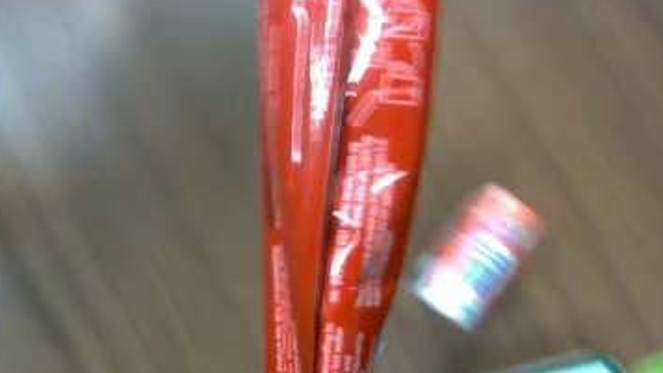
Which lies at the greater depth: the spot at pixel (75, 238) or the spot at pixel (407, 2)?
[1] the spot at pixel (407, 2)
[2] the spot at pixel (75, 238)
[2] the spot at pixel (75, 238)
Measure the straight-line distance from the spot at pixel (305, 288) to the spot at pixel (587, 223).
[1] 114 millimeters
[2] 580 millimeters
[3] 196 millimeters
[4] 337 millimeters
[4] 337 millimeters
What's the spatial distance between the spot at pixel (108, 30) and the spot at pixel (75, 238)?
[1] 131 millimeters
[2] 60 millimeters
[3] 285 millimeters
[1] 131 millimeters
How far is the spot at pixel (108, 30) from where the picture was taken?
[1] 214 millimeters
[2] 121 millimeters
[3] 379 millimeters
[3] 379 millimeters
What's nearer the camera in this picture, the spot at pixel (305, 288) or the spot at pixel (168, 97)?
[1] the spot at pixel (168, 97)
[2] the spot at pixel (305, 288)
[2] the spot at pixel (305, 288)
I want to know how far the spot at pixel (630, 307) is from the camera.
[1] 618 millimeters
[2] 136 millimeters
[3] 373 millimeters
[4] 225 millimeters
[3] 373 millimeters
